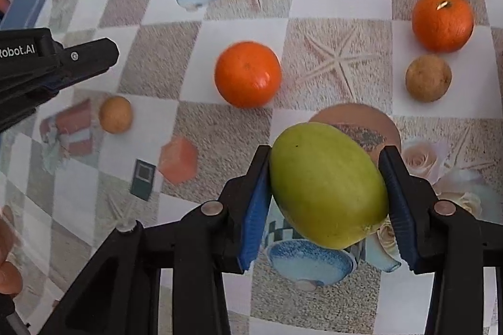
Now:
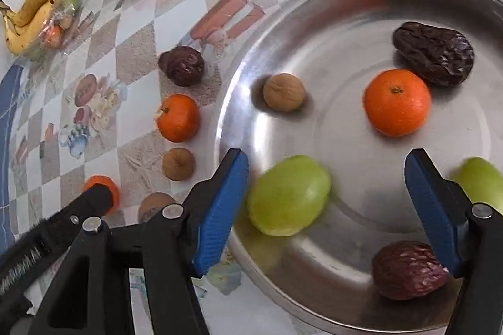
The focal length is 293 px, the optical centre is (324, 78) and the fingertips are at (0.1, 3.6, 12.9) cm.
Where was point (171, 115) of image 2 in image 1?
[454, 16]
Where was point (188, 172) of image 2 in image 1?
[440, 94]
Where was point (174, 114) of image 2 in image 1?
[458, 18]
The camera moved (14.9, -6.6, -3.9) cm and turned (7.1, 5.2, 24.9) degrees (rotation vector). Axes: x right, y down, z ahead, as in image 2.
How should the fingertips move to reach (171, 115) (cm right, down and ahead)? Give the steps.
In image 1: (454, 16)
Lens distortion: too large to triangulate
Depth by eye: about 18.9 cm
Right of the camera: about -10.9 cm
Down from the camera: about 2.6 cm
From the fingertips = (right, down, depth) - fingertips = (-10.9, 2.6, 18.9) - (0.1, 3.6, 12.9) = (-11.0, -1.0, 6.0) cm
Would closing now pinch that exact spot? no
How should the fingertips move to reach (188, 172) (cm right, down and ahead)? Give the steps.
In image 1: (440, 94)
Lens distortion: too large to triangulate
Depth by eye: about 18.8 cm
Right of the camera: about -9.8 cm
Down from the camera: about 6.8 cm
From the fingertips = (right, down, depth) - fingertips = (-9.8, 6.8, 18.8) - (0.1, 3.6, 12.9) = (-9.9, 3.2, 5.9) cm
Would closing now pinch that exact spot? no
